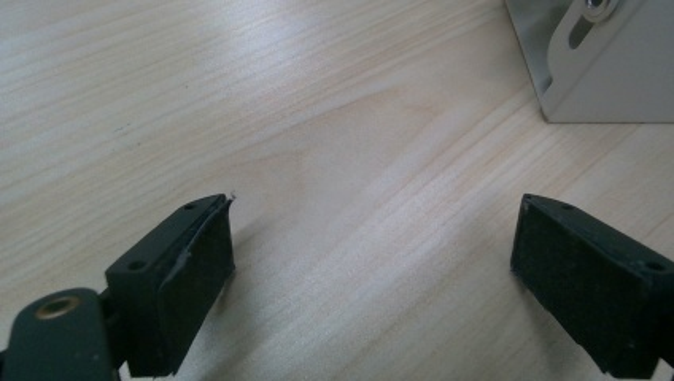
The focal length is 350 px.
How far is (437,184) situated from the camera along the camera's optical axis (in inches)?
5.00

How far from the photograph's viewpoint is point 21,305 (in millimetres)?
108

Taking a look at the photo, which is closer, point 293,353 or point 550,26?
point 293,353

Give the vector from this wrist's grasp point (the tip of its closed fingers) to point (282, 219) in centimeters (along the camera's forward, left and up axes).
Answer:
(0.7, 2.9, -0.3)

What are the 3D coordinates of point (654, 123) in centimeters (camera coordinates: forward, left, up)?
(13.9, -12.8, 2.8)

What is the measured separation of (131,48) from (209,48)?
3.6 centimetres

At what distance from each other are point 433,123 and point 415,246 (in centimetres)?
5.4

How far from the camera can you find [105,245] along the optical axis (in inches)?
4.58

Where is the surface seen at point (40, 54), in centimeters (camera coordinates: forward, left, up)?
(15.7, 13.6, 6.2)

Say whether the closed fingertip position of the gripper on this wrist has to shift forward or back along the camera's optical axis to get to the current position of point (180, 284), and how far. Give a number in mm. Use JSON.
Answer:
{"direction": "back", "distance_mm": 46}

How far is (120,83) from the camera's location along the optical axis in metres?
0.149

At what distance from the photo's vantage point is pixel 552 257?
7.8cm

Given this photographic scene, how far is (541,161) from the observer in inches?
5.19

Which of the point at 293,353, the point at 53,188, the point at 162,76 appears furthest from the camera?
the point at 162,76

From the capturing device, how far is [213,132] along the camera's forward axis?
0.137m

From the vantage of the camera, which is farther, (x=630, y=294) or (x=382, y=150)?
(x=382, y=150)

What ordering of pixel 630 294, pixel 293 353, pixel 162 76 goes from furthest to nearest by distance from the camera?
pixel 162 76 > pixel 293 353 > pixel 630 294

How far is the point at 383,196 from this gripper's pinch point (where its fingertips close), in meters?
0.015

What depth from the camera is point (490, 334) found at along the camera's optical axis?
0.341ft

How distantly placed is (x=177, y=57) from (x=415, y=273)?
0.453 ft

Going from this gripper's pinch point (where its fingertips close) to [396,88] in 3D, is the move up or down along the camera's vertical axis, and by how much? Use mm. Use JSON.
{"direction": "up", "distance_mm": 51}

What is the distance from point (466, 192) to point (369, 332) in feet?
0.198

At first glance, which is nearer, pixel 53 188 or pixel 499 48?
pixel 53 188

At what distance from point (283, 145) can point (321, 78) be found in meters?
0.038

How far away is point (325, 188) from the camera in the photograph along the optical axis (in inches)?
4.98

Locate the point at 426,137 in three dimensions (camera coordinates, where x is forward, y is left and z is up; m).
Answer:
(0.137, -0.036, 0.021)

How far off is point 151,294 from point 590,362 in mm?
106
